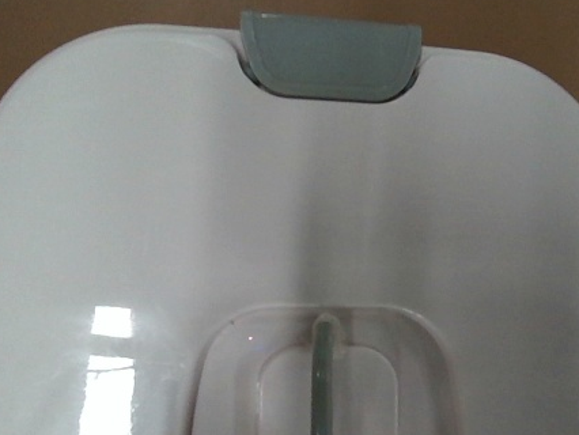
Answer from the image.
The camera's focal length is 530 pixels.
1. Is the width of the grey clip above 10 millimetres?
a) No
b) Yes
b
